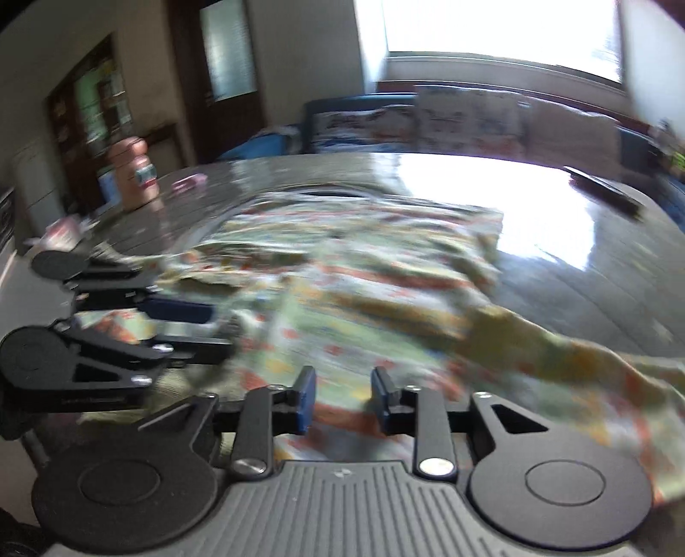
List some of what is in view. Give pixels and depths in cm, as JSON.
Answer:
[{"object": "cloth", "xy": [364, 278], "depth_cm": 26.1}, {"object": "pink bottle", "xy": [135, 172], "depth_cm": 51.2}]

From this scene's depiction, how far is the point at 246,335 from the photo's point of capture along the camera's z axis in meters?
0.207

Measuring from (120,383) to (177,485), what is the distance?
0.108 m

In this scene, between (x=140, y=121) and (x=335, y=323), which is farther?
(x=140, y=121)

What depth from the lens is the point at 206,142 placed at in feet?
8.123

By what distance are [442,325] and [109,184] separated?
16.389 feet

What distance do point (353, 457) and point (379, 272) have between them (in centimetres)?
15.7

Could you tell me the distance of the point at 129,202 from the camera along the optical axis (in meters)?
0.539

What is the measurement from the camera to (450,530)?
3.8cm

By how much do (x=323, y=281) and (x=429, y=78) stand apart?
2.488m

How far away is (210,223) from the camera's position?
413mm

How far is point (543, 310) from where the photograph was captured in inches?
8.27

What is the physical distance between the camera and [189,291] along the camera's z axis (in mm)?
274

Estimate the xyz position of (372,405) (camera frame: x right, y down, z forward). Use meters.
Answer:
(0.016, 0.058, 0.164)

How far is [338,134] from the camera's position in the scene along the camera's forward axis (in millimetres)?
1678

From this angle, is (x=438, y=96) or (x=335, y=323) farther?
(x=438, y=96)

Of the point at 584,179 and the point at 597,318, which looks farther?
the point at 584,179

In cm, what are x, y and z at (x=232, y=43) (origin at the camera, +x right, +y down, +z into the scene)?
(-93.3, -214.9, 195.3)
